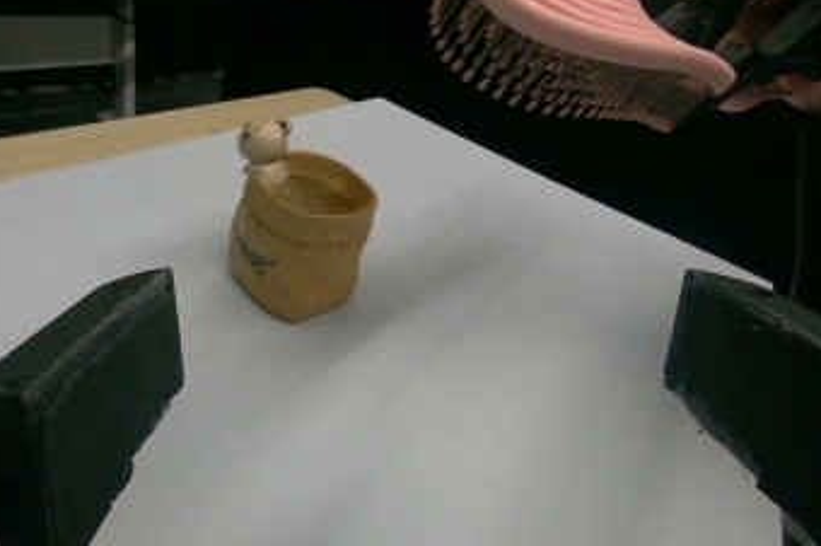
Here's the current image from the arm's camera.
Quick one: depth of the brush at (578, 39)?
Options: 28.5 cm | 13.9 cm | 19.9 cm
13.9 cm

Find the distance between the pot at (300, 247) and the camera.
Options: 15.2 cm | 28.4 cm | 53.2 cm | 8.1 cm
28.4 cm

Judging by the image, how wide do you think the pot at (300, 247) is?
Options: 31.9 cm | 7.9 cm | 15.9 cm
7.9 cm

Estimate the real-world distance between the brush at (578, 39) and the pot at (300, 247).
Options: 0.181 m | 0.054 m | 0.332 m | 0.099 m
0.181 m

